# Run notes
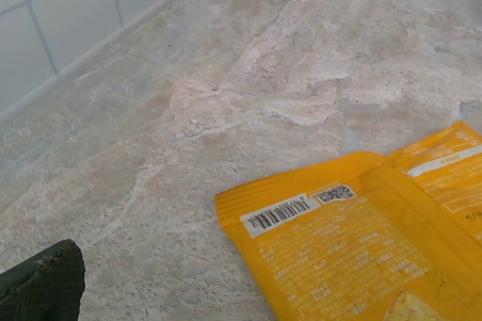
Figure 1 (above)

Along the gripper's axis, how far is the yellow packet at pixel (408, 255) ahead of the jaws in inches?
1.4 inches.

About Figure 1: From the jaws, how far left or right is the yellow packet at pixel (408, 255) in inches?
Right 1.7 inches.

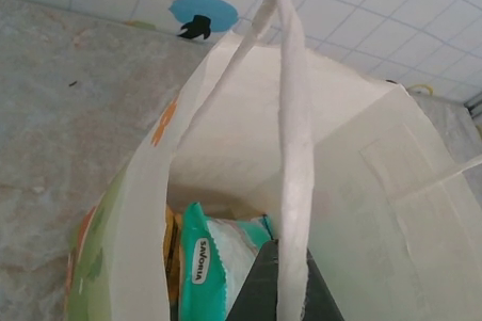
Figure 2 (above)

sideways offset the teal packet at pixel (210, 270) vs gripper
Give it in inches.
Left 1.4 inches.

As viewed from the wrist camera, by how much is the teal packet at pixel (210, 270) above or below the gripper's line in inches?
Down 3.8 inches.

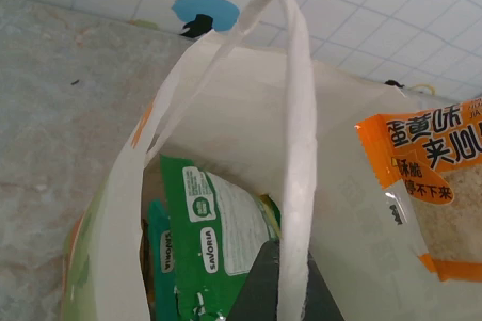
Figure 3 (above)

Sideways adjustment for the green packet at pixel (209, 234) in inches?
Left 1.4 inches.

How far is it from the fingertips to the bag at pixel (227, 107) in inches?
5.3 inches.

